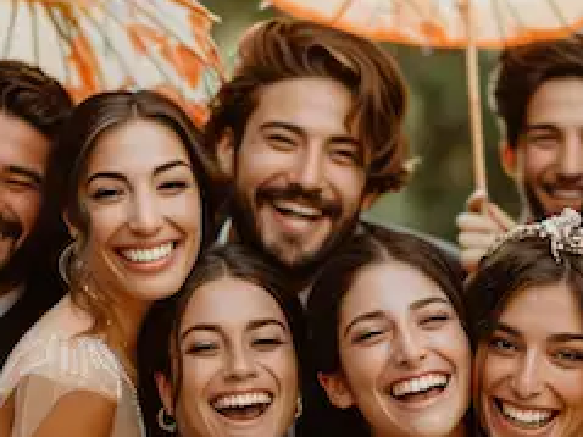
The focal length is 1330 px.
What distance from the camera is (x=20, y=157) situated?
14.0 ft

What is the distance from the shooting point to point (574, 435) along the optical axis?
346 cm

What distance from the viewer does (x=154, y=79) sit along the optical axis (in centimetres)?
455

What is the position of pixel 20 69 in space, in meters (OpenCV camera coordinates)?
(-0.87, -0.48, 4.37)

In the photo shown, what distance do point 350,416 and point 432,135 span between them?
34.4 feet

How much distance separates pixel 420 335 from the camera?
3468mm

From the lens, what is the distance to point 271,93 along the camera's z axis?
4.65 m

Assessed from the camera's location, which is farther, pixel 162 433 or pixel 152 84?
pixel 152 84

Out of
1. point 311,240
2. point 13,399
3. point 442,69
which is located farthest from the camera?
point 442,69

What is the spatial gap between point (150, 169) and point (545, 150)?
6.13 ft

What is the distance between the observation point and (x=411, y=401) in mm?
3422

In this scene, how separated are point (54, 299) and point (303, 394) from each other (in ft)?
3.11

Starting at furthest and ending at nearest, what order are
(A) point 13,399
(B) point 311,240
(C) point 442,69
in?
(C) point 442,69
(B) point 311,240
(A) point 13,399

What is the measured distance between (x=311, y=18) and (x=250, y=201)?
2.27 ft

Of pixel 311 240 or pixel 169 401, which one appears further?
pixel 311 240

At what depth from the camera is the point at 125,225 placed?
3.80m

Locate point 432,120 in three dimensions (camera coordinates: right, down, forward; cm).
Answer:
(151, -104, 1422)

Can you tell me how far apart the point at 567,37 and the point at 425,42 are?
23.9 inches

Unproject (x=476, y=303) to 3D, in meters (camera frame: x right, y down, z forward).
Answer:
(0.51, 0.23, 3.60)

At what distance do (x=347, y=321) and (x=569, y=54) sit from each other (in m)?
2.03

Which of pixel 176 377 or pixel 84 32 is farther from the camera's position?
pixel 84 32

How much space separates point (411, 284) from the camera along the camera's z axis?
3528 millimetres

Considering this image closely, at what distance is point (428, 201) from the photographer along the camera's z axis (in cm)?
1446
